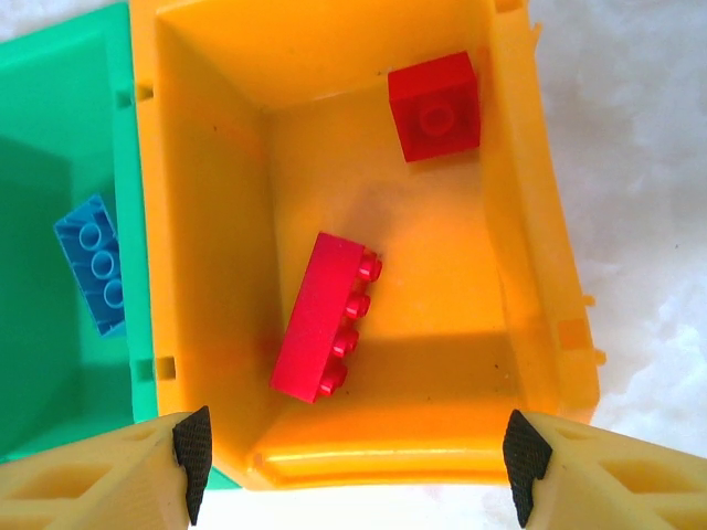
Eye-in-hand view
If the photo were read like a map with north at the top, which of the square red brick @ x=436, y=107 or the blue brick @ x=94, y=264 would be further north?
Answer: the square red brick
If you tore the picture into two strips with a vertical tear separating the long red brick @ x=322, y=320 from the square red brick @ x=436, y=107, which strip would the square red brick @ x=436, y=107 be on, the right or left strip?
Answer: right
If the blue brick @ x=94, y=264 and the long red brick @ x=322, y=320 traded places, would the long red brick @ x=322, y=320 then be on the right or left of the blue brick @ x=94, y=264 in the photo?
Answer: left
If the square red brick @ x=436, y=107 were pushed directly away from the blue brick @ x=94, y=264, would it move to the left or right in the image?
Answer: right
